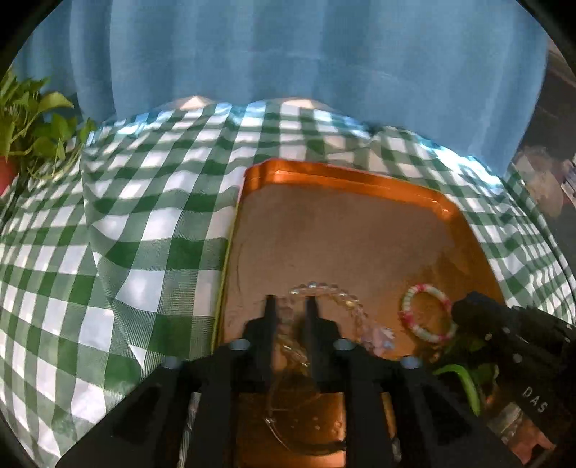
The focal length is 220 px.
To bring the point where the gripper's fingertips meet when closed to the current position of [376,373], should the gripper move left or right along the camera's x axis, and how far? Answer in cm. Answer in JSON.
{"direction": "right", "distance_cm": 2.9}

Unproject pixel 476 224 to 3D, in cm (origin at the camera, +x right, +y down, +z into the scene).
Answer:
(26.1, -2.6, 22.5)

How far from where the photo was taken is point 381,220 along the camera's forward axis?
201mm

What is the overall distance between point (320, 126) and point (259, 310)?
31.1 cm

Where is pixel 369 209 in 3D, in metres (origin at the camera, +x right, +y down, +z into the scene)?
(0.080, -0.034, 0.209)

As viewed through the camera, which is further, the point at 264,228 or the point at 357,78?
the point at 357,78

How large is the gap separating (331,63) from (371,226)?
0.976ft

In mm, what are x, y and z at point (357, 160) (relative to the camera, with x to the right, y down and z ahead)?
(85, -103, 251)

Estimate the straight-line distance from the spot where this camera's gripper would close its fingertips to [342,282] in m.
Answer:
0.047

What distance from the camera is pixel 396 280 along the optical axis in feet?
0.527

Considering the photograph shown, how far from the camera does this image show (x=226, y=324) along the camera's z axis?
0.124 metres

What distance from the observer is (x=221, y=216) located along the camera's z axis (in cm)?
16.8

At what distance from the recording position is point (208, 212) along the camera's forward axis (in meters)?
0.172

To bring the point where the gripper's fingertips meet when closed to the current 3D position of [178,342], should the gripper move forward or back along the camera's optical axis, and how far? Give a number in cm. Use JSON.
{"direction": "back", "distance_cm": 2.2}

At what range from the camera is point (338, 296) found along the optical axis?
14.7cm

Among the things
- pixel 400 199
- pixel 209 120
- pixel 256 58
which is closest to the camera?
pixel 400 199

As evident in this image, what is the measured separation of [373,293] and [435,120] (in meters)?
0.360

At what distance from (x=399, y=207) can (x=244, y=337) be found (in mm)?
209

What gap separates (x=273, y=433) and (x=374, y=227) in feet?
0.599

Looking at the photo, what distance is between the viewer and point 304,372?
4.36 inches

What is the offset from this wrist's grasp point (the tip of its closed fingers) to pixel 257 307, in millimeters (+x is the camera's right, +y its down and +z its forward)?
(-19, 6, 5)

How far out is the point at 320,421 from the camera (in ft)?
0.305

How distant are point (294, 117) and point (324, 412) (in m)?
0.393

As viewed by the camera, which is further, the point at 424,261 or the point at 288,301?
the point at 424,261

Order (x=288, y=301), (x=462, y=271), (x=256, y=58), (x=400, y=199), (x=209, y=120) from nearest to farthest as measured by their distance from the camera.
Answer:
(x=288, y=301), (x=462, y=271), (x=400, y=199), (x=256, y=58), (x=209, y=120)

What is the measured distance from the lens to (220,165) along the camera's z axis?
22.1 centimetres

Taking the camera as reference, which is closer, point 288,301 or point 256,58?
point 288,301
